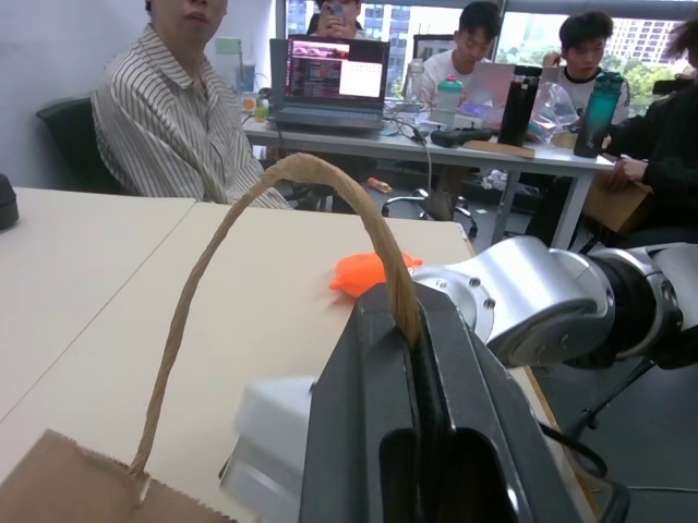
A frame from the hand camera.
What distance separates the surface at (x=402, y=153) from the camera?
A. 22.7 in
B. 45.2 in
B

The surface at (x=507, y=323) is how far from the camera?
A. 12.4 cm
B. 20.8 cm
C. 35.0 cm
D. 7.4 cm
B

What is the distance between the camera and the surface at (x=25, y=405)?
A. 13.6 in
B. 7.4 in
A

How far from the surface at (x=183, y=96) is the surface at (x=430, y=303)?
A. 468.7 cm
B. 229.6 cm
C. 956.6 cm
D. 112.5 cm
D

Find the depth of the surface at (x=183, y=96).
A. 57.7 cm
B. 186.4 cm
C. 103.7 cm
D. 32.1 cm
C

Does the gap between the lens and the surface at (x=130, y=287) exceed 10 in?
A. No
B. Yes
B

